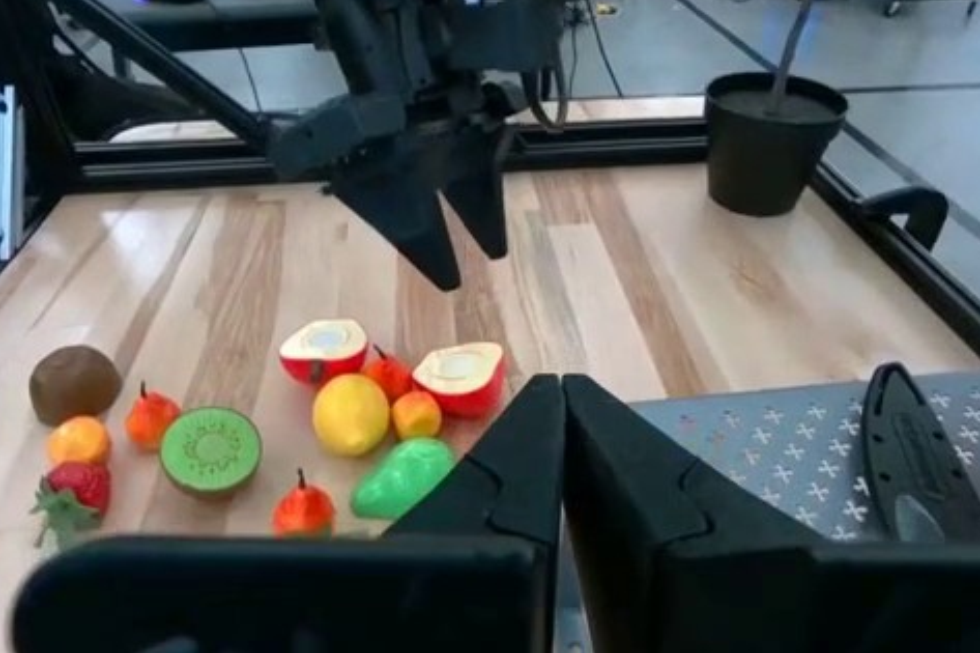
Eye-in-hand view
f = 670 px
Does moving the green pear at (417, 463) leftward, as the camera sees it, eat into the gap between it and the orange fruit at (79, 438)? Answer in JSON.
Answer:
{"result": "yes"}
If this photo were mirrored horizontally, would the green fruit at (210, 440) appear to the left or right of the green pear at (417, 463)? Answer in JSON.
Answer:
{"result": "right"}
